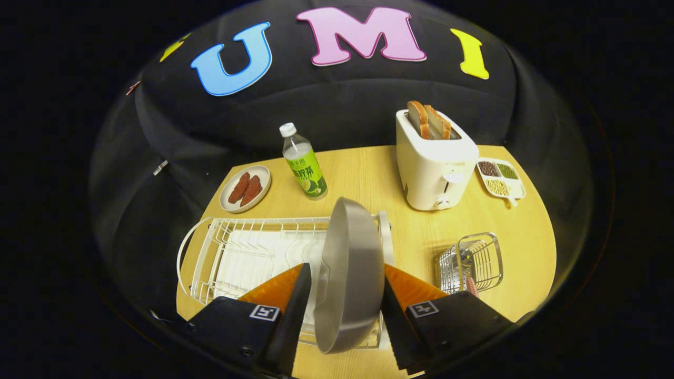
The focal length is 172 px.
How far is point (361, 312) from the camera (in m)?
0.07
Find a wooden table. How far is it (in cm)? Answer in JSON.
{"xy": [379, 179], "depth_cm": 42.4}
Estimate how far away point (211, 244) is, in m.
0.36
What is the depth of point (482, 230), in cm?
26.3
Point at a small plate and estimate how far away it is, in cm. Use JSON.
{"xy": [245, 188], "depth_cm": 47.3}
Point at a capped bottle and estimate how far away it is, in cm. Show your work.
Pixel: (305, 163)
Endpoints: (289, 167), (314, 153)
Size in pixels = √((314 − 289)² + (167 − 153)²) = 29 px
Physical size ≈ 5.6 cm
Distance = focal length × physical size / size in pixels = 172 × 5.6 / 29 = 33.2 cm
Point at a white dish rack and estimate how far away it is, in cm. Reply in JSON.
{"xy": [252, 257], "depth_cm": 32.3}
